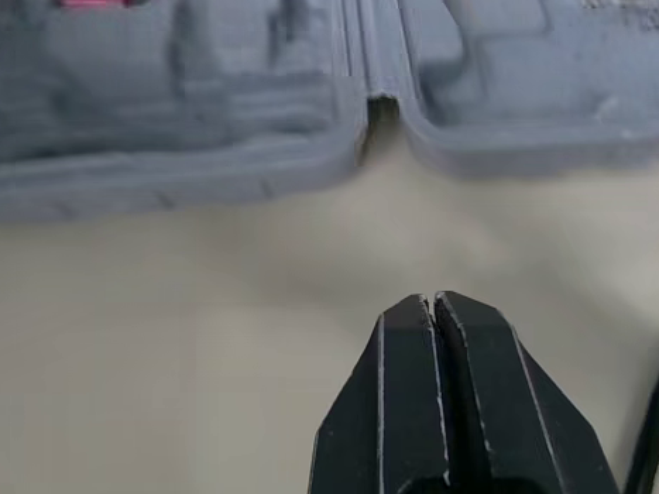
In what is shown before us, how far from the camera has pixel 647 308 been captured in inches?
5.38

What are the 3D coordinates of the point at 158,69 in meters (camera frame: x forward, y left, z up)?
(0.173, 0.051, 0.053)

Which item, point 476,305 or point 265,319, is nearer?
point 476,305

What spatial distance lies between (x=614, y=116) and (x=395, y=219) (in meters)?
0.073

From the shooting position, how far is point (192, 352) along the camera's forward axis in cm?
13.5

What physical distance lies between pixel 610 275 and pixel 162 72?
0.462ft

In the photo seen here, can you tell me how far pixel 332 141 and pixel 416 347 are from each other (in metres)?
0.094

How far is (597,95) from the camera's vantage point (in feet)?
0.536

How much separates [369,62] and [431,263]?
0.210 ft

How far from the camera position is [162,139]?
0.527 ft

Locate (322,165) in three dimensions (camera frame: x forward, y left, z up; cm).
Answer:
(15.2, 0.2, 2.2)

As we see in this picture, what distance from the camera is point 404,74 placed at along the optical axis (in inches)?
6.39

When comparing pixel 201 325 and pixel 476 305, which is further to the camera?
pixel 201 325

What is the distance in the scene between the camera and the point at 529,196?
0.151 m

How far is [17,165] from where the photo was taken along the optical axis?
155 mm

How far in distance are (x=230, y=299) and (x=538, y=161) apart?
91 millimetres

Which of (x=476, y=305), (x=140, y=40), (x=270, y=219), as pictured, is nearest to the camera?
(x=476, y=305)

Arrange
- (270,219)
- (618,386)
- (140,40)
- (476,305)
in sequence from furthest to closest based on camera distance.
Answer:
1. (140,40)
2. (270,219)
3. (618,386)
4. (476,305)

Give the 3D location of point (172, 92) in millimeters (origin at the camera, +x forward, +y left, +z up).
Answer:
(169, 45, 45)

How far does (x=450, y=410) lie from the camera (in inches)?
2.55

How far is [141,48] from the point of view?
0.177m

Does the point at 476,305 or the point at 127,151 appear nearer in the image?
the point at 476,305
